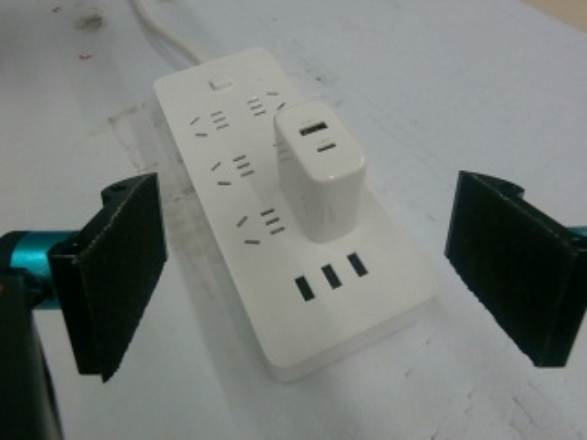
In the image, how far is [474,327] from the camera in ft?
0.662

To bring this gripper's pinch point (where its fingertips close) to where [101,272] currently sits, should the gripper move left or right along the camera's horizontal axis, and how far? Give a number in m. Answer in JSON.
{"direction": "left", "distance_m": 0.041}

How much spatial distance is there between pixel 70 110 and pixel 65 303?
28.4cm

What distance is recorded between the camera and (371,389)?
18.7 centimetres

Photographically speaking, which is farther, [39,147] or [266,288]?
[39,147]

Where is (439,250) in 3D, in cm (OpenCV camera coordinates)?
(8.1, 1.7, 22.6)

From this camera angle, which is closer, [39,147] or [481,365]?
[481,365]

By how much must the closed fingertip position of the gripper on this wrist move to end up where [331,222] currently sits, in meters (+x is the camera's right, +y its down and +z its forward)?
(0.014, -0.005, 0.072)

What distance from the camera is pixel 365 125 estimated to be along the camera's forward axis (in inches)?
11.09

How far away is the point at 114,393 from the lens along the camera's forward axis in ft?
0.617

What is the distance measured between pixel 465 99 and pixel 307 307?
0.206 meters

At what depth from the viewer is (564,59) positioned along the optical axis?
12.33 inches

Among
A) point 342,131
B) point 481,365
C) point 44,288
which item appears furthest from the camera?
point 481,365

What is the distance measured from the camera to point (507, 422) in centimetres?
17.8

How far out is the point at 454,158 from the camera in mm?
262

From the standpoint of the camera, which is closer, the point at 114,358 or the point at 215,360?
the point at 114,358

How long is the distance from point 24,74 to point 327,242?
1.028 feet

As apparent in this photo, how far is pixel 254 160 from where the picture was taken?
22.8 centimetres

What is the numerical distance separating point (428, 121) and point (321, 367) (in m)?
0.185

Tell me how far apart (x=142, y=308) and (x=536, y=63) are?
341 millimetres

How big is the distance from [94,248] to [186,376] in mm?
137

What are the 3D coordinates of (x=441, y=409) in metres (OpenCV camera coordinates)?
(0.066, 0.085, 0.181)

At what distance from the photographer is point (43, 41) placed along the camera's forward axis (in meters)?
0.356

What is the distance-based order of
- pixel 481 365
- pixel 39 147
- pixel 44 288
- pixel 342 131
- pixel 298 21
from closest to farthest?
1. pixel 44 288
2. pixel 342 131
3. pixel 481 365
4. pixel 39 147
5. pixel 298 21

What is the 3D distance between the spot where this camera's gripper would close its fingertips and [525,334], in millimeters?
56

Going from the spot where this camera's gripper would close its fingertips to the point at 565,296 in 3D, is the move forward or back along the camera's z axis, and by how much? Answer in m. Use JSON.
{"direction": "back", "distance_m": 0.035}

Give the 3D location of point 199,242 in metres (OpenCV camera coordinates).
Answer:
(-0.056, 0.014, 0.233)
